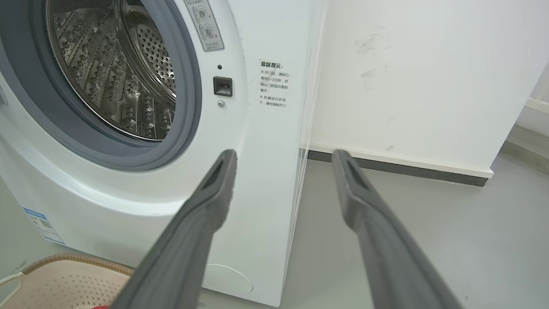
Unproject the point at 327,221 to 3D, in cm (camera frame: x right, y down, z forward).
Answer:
(16.1, 20.5, 75.4)

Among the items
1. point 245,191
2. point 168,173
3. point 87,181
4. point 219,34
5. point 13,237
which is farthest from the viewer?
point 13,237

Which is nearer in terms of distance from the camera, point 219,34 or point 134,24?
point 219,34

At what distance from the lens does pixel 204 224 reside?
0.080 metres

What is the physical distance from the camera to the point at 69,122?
427 mm

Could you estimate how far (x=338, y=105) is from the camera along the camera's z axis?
874 mm

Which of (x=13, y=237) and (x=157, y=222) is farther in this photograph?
(x=13, y=237)

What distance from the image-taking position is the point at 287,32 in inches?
8.85

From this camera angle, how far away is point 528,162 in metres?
1.071

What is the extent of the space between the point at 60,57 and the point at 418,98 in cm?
94.5

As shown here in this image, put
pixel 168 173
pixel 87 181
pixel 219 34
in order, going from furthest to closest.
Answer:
pixel 87 181
pixel 168 173
pixel 219 34

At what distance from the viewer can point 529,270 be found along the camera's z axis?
2.034 feet

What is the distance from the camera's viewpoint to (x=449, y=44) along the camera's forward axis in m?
0.683

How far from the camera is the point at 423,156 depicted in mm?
896

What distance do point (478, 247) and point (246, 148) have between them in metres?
0.777

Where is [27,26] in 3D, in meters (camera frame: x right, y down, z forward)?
(-0.395, -0.203, 0.367)

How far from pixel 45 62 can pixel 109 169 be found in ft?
0.716

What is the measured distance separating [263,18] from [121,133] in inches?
16.17

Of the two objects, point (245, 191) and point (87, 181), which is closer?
point (245, 191)

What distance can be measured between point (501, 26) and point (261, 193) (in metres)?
0.821

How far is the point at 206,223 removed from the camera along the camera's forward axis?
8.1cm

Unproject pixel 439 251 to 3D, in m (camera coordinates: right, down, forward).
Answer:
(0.460, 0.270, 0.671)

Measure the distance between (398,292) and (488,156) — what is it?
3.523 feet
